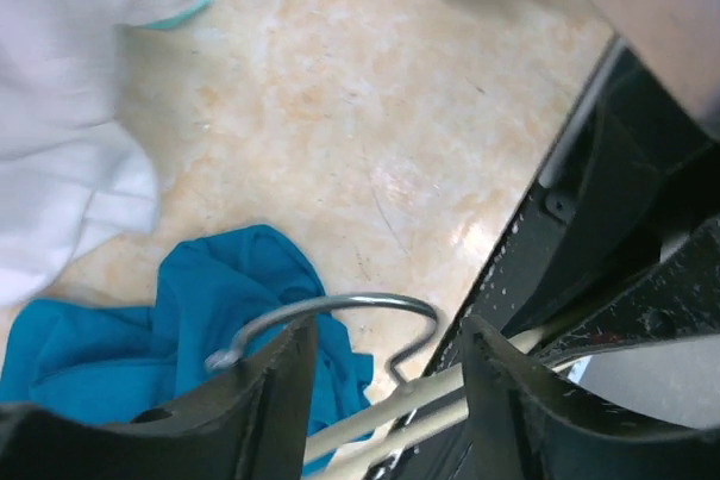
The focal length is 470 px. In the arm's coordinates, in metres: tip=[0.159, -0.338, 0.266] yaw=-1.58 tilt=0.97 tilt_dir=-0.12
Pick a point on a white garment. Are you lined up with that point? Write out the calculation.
White garment: pixel (77, 180)
Where the gripper would land if lowered vertically: (347, 317)
Offset right in the image: about -0.170 m
Offset up in the image: about 0.084 m
Image right, in the arm's axes = (cos(yaw), sin(yaw)) = (cos(-1.58), sin(-1.58)) = (-0.009, -1.000)
Image up, in the arm's axes = (-sin(yaw), cos(yaw)) = (1.000, -0.009)
Move = offset right * image right + offset up * image up = -0.170 * (-0.009, -1.000) + 0.084 * (1.000, -0.009) = (0.086, 0.169) m
Target = tip + move = (0.159, -0.338) + (0.086, 0.169) = (0.245, -0.169) m
Distance to move = sqrt(0.086^2 + 0.169^2) = 0.190 m
Lined up (within 0.02 m)? 0.190 >= 0.02, so no
